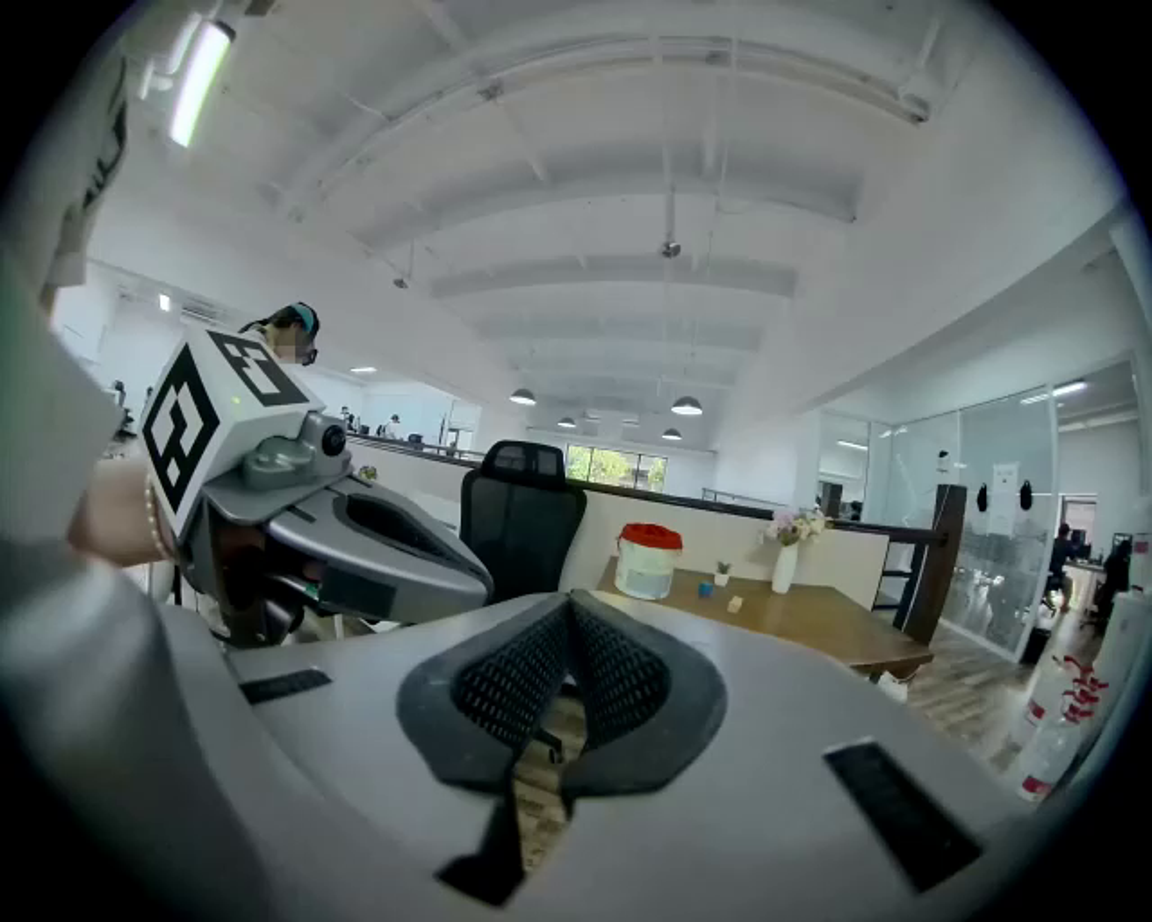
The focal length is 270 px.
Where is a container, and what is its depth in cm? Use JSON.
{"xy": [648, 560], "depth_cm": 72.4}
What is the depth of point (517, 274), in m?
3.427
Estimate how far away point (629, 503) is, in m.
1.101
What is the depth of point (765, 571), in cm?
92.1
